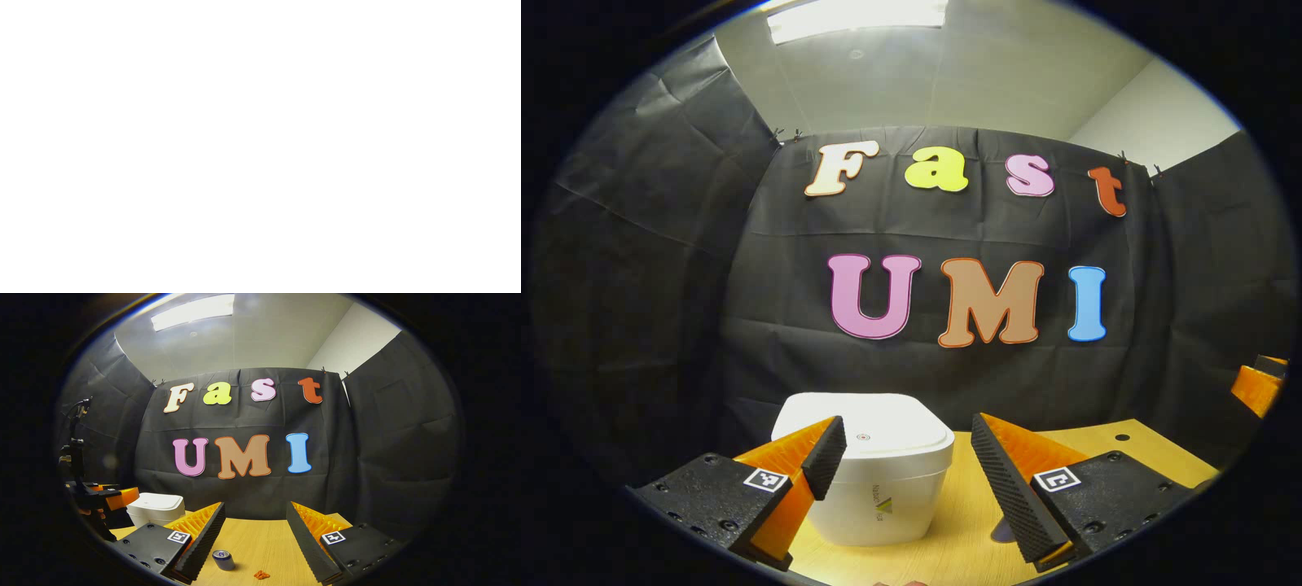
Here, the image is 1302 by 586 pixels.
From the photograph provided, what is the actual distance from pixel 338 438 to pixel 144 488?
155.5 centimetres

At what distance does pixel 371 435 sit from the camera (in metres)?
0.706

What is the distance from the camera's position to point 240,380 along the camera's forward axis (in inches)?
42.96

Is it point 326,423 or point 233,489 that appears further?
point 326,423

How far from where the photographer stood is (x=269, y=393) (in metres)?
1.022

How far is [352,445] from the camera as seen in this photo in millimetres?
835

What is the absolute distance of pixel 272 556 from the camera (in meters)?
0.341

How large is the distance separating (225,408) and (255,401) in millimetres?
222

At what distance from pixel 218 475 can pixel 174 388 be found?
1021mm

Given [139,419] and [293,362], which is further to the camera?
[293,362]

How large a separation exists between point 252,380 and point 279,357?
1.513 metres

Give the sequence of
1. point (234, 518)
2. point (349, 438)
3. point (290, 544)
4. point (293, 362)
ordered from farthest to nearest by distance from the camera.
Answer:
point (293, 362) → point (349, 438) → point (234, 518) → point (290, 544)

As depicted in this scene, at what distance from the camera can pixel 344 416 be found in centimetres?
92.0

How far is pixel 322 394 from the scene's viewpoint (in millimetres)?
1032

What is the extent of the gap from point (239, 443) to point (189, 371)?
2269mm

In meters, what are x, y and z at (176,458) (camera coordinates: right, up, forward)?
(-0.601, -0.135, 0.850)

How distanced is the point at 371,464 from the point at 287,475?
57.1cm

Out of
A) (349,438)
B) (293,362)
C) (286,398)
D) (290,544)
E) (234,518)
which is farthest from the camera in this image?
(293,362)

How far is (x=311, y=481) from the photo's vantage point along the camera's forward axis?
779 mm

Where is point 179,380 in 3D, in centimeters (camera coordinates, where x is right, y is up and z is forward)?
(-80.5, 71.2, 111.6)

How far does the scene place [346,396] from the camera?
104.6 cm

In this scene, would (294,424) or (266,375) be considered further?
(266,375)

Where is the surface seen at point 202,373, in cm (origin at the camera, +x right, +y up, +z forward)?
(-55.2, 74.7, 112.8)
